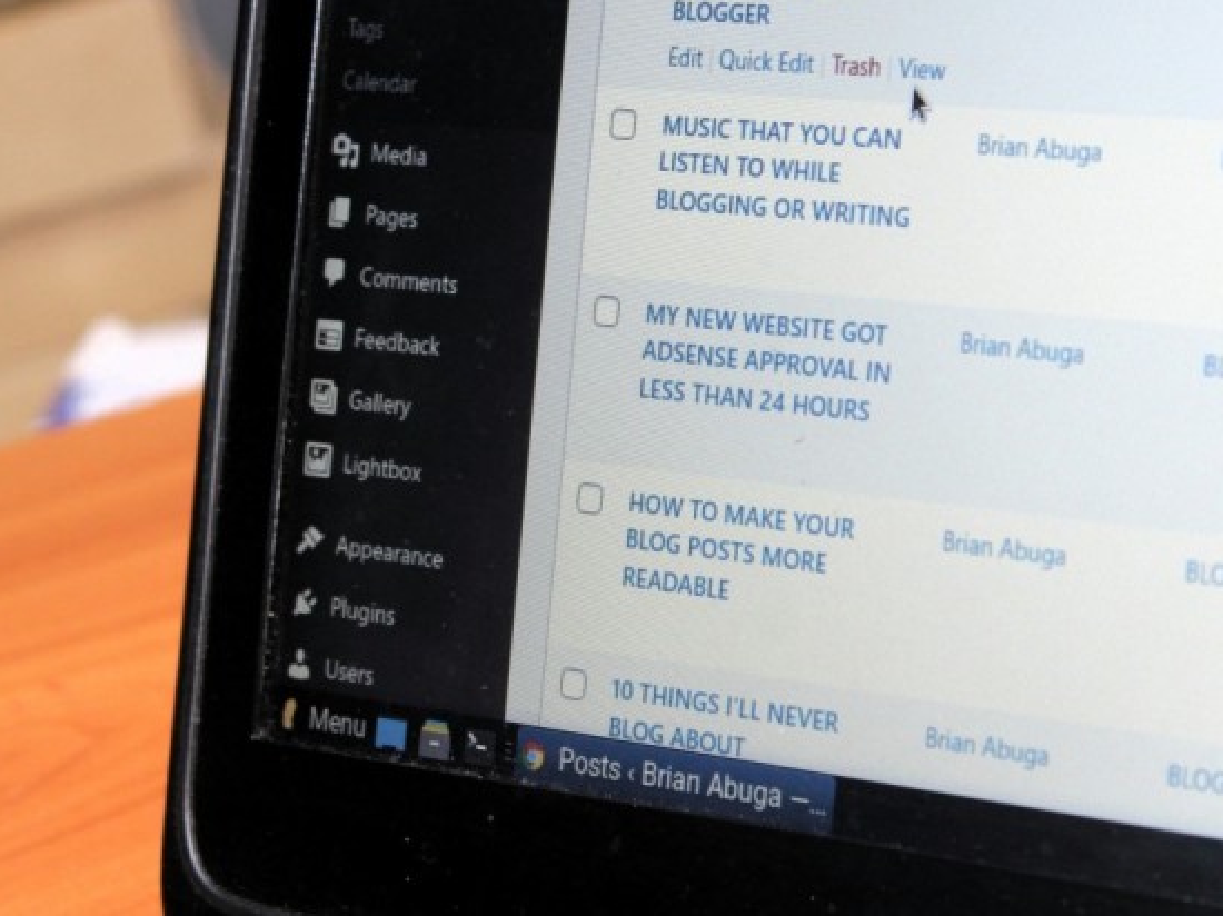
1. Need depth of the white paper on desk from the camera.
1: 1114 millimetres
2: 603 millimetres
1
